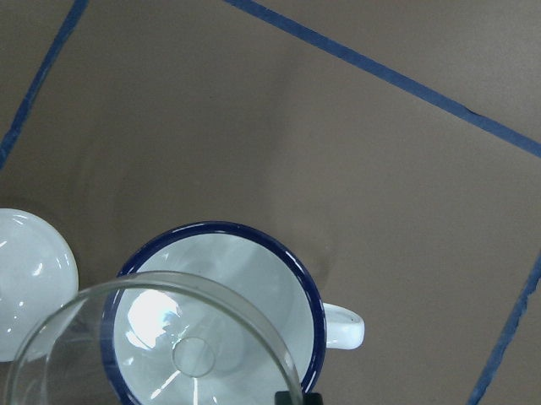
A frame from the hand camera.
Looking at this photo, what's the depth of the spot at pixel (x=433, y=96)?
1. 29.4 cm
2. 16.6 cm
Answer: 1.
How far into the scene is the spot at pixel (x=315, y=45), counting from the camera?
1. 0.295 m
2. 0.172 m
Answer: 1.
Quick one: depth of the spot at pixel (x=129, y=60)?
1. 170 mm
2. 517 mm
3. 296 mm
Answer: 3.
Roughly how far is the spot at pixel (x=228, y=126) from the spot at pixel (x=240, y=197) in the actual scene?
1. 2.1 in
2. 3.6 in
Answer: 1.
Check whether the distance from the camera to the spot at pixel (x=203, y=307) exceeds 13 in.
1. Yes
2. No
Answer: 2.
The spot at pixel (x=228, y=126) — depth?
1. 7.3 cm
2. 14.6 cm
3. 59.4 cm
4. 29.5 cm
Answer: 4.
